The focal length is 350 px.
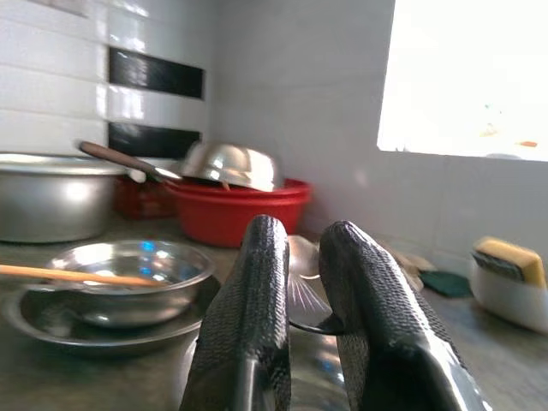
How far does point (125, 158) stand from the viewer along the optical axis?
0.495m

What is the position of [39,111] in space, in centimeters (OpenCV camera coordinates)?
(-53.7, -20.6, 78.9)

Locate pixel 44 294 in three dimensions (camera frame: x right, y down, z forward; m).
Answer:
(-0.207, 0.084, 0.310)

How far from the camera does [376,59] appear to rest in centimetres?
65.8

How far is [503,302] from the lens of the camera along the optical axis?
1.272ft

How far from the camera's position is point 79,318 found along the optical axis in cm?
28.6

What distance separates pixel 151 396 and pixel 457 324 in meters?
0.324

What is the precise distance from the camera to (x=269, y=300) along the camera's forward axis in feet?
0.206

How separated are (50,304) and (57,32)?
73.7cm

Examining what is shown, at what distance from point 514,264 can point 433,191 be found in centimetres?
21.4

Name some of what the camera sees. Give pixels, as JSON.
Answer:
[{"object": "metal spoon", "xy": [301, 272]}]

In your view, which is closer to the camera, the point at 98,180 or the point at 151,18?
the point at 98,180

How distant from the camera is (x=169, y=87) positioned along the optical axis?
37.37 inches

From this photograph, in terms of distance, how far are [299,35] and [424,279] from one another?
0.592 meters

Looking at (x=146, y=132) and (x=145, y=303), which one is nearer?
(x=145, y=303)

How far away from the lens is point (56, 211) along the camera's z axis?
51.6 centimetres

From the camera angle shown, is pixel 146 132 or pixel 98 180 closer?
pixel 98 180

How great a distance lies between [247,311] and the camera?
61 mm
